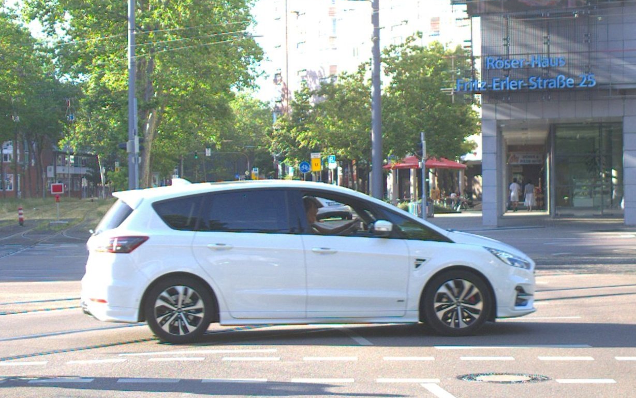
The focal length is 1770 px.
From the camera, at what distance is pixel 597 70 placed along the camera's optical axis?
63.4 meters

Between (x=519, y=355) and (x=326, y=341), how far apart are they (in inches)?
92.4

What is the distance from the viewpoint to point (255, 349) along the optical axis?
680 inches

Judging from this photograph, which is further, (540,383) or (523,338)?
(523,338)

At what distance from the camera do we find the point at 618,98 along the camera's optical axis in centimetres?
6319

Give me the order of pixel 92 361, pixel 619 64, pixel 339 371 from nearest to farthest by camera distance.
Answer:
1. pixel 339 371
2. pixel 92 361
3. pixel 619 64

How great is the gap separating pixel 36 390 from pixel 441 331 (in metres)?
5.68

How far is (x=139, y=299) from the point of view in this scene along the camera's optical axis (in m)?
17.8

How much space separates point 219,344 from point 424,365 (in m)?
3.06

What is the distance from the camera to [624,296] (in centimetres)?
2491

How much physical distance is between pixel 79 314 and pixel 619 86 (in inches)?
1831

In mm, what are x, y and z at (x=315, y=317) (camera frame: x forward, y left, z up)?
(18018, 27, -1201)

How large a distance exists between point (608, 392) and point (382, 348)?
12.4 feet

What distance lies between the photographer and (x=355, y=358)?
16.2 m

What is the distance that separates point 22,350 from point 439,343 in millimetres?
4120

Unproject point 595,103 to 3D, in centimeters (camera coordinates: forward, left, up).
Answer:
(6350, -991, 336)

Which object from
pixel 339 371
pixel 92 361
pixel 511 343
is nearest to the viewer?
pixel 339 371

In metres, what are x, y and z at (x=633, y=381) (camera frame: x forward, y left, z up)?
(14.36, -2.55, -1.46)

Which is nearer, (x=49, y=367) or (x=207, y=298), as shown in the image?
(x=49, y=367)

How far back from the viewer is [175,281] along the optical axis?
17.9 metres

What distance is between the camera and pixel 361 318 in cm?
1805

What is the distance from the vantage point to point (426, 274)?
1814 cm

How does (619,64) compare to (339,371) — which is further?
(619,64)
